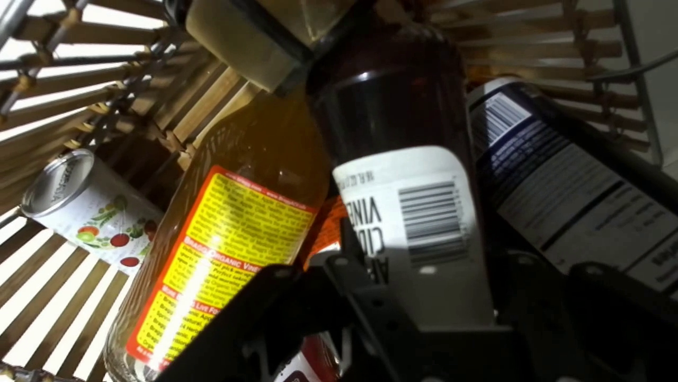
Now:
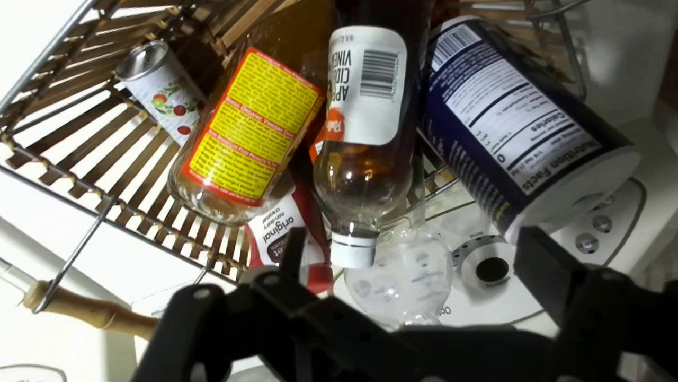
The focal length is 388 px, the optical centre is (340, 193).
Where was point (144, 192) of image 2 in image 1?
[82, 350]
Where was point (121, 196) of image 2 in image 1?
[45, 367]
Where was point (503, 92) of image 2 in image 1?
[589, 199]
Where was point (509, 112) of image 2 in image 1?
[608, 232]
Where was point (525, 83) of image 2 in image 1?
[618, 181]
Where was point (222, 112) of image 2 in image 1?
[181, 260]
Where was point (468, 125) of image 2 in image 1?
[540, 248]
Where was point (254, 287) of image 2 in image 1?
on the gripper
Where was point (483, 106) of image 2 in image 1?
[560, 220]
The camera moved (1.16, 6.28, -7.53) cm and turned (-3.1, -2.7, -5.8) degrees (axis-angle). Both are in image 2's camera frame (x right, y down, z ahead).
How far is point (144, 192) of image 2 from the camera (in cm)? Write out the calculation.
Match in image 1: (82, 350)
Lens distortion: small
With the camera's turn undone = (82, 350) rotated by (3.1, 2.7, 5.8) degrees = (99, 297)
Shift in y = 297 - 192 = 105 px
Pixels from centre = 297 - 193 = 104 px
Depth = (focal length × move down - pixels from centre × move ahead) / shift = (388 × 6.28 - 104 × (-7.53)) / 105 = (2436.64 - (-783.12)) / 105 = 3219.76 / 105 = 30.7 cm
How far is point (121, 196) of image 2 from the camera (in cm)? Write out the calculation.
Match in image 1: (45, 367)
Lens distortion: small
With the camera's turn undone = (45, 367) rotated by (3.1, 2.7, 5.8) degrees = (64, 309)
Shift in y = 309 - 196 = 113 px
Pixels from centre = 309 - 193 = 116 px
Depth = (focal length × move down - pixels from centre × move ahead) / shift = (388 × 6.28 - 116 × (-7.53)) / 113 = (2436.64 - (-873.48)) / 113 = 3310.12 / 113 = 29.3 cm
